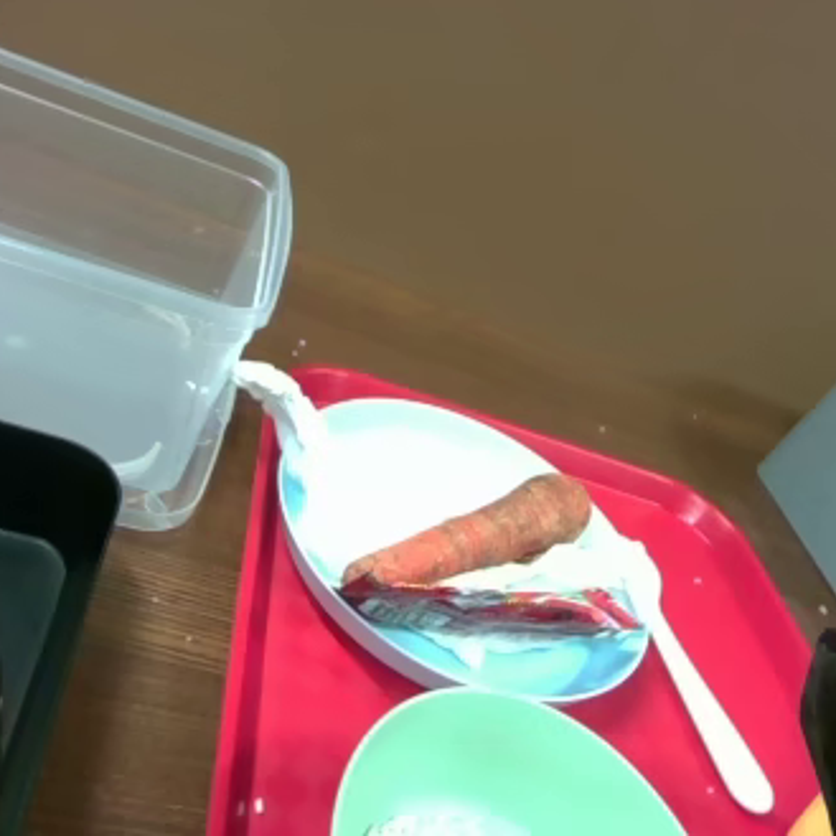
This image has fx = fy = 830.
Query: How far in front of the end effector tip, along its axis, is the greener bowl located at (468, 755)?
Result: about 11.6 centimetres
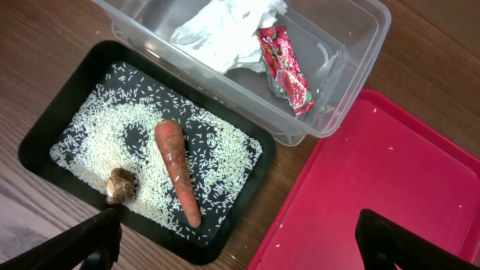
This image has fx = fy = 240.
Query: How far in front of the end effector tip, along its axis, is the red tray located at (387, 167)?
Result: about 24.5 centimetres
